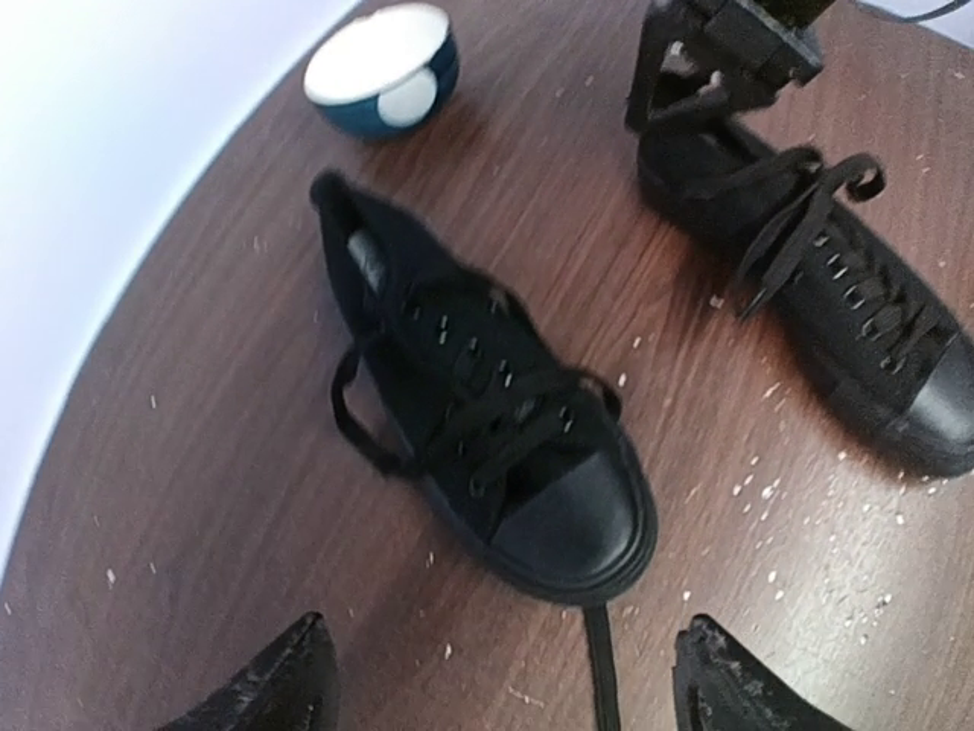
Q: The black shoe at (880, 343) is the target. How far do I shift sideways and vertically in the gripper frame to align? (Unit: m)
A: 0.16 meters to the right, 0.03 meters up
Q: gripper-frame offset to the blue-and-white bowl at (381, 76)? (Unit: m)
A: 0.08 meters to the left, 0.15 meters up, 0.28 meters forward
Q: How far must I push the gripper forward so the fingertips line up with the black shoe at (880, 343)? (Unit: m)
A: 0.11 meters
